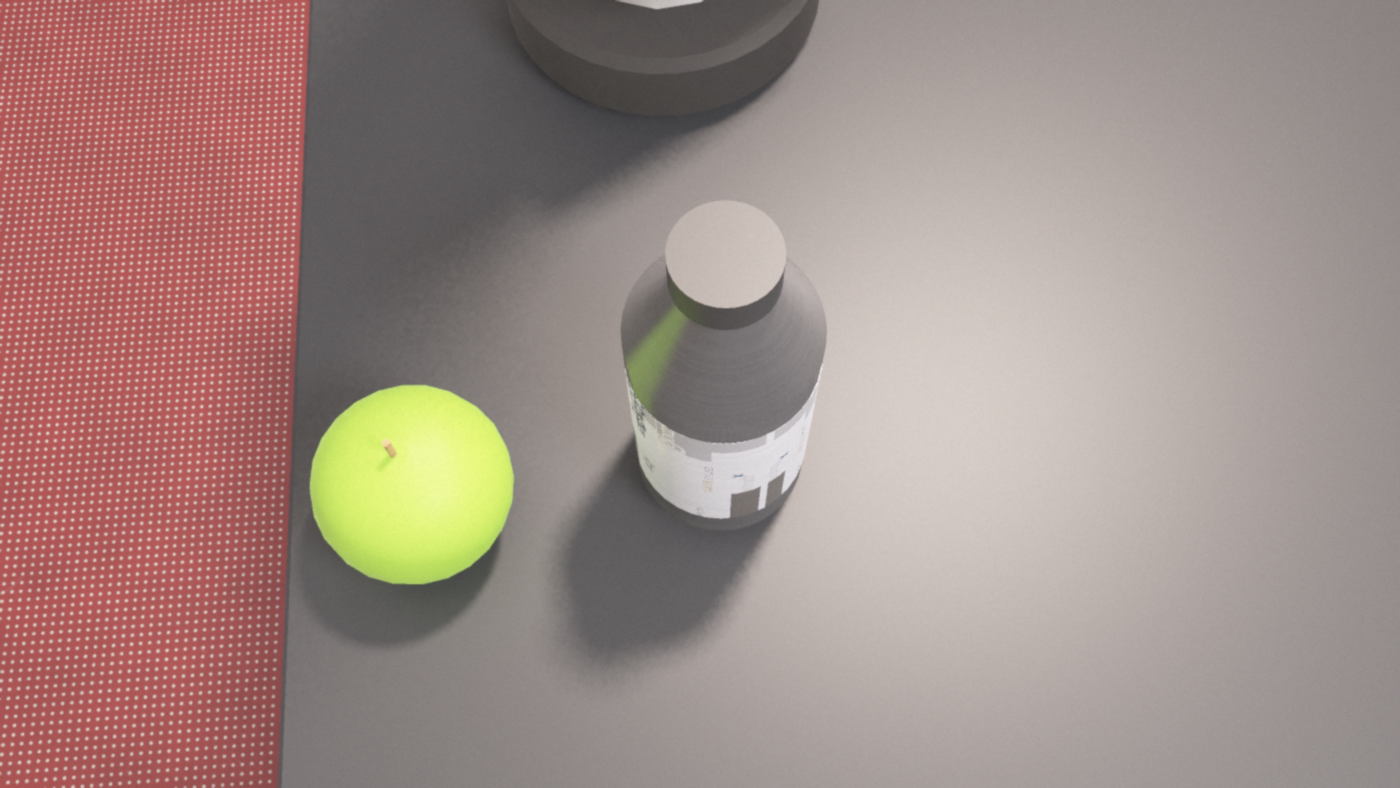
The estimated distance from the spot at pixel x=915, y=123 to the bottle at x=722, y=367 is 21 cm.
The distance between the lens and the spot at pixel x=752, y=226 is 34 cm.
The scene depth at the bottle at x=722, y=367 is 35 cm.
